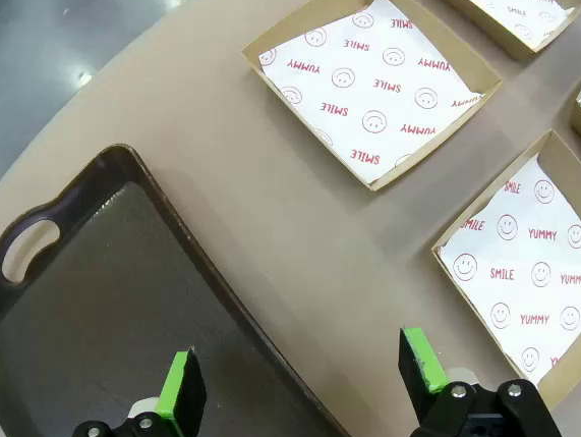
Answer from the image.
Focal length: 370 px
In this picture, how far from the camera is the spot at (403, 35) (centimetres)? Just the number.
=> 26.0
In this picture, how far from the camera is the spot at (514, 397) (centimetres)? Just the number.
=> 8.0
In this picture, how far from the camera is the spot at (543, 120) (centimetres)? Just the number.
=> 23.8
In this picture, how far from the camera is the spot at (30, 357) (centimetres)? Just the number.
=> 25.8
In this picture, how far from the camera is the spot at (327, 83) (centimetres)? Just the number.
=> 26.2
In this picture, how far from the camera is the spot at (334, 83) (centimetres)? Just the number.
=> 26.1
